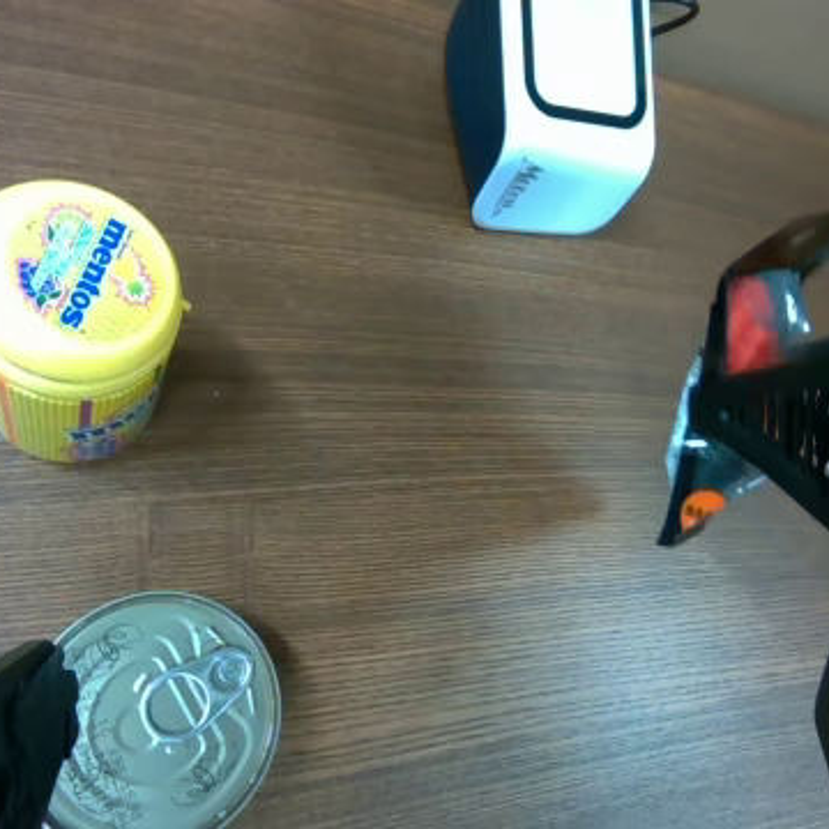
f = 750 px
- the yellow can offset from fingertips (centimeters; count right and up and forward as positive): (-9.4, 2.1, 10.8)
